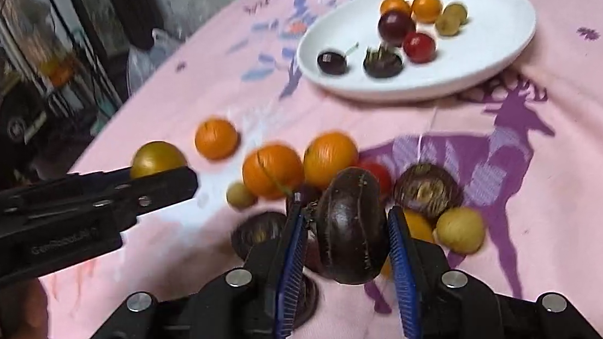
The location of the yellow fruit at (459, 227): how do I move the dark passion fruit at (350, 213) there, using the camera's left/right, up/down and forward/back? right: 0.059 meters, down: 0.025 meters, forward: 0.060 meters
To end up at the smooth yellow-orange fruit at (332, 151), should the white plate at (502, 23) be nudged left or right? left
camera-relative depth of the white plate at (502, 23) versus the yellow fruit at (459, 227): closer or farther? farther
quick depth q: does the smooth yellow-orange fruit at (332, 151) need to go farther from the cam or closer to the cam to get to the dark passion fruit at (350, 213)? closer
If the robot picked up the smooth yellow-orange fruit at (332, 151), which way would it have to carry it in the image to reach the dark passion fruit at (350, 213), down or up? down
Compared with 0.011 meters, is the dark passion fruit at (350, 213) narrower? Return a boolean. false
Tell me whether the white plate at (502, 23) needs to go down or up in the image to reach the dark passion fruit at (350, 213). down
